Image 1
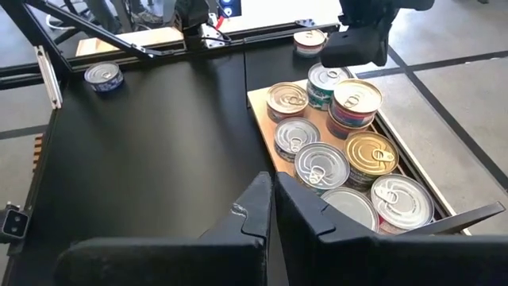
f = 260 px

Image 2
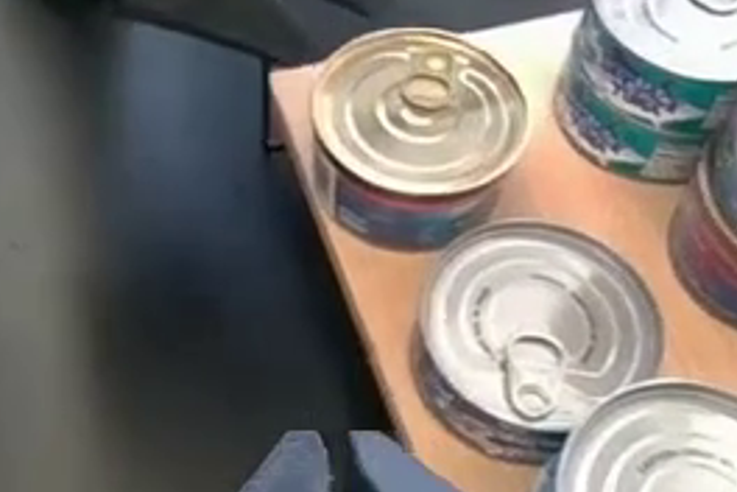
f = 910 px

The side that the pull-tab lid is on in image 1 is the right.
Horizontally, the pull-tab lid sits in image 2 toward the right.
